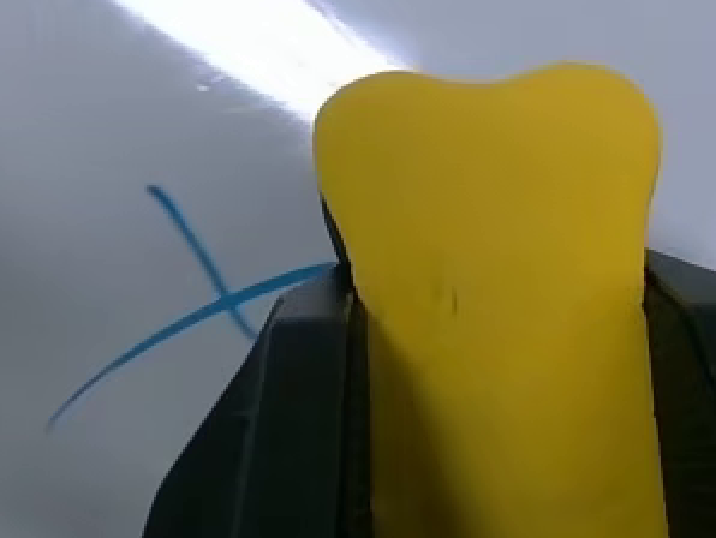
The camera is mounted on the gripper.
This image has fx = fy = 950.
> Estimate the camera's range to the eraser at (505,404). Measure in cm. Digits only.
8.6
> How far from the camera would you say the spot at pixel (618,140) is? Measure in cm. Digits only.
9.4
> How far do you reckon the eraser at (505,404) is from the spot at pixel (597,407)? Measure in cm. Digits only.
0.8
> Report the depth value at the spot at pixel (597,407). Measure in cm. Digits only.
8.6
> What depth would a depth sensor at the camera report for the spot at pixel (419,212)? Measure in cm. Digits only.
9.2
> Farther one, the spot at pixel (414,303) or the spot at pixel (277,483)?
spot at pixel (414,303)
